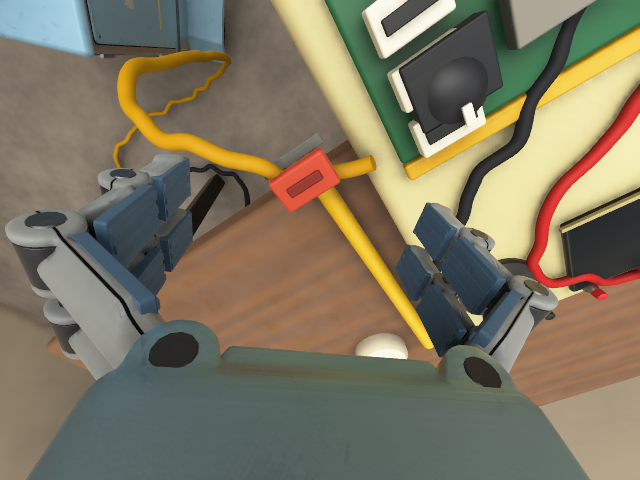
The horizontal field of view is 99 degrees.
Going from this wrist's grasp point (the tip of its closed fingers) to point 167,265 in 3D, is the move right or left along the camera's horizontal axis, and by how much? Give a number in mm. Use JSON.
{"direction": "left", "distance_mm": 63}

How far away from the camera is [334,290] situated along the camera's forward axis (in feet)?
1.322

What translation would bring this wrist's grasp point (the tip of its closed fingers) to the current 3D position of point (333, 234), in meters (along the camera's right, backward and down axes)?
(0.024, -0.200, 0.003)

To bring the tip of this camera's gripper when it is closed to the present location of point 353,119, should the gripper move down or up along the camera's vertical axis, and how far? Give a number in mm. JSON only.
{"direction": "up", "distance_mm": 91}

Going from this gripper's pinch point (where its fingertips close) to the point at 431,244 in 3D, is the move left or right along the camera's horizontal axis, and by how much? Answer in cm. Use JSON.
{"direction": "right", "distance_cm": 6.2}

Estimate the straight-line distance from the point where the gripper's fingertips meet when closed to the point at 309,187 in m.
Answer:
0.093

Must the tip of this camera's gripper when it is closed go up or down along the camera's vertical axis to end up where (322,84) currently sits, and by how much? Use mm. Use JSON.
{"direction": "up", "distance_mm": 114}

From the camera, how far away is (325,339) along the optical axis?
1.527ft

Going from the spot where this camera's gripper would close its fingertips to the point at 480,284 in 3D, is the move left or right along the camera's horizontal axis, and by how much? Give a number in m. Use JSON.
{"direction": "right", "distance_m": 0.067}

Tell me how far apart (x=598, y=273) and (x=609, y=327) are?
10.93 inches

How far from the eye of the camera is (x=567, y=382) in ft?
1.969

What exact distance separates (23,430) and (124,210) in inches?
76.56

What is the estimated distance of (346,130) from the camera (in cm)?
23.8

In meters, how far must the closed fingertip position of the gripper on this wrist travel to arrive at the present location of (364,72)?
0.132

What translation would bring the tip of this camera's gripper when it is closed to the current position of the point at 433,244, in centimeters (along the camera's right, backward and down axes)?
(6.3, 1.4, 1.2)

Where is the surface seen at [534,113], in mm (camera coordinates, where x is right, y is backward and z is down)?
(173, -219, -102)

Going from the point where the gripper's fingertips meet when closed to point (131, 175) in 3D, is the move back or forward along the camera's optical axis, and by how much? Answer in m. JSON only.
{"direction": "back", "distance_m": 0.052}

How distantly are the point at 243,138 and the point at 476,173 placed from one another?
935mm

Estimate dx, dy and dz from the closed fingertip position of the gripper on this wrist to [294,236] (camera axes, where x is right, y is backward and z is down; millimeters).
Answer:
(-26, -198, 6)

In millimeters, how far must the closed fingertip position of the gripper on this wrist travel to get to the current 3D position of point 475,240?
81
